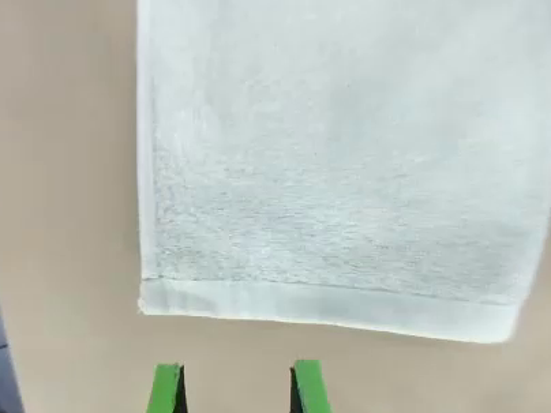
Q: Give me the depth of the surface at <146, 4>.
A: Close to 7 inches.
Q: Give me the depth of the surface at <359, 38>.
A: Close to 7 inches.
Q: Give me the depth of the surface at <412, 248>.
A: Close to 9 inches.
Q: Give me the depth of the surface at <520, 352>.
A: Close to 9 inches.
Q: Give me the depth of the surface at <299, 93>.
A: Close to 8 inches.
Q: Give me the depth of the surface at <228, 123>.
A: Close to 8 inches.
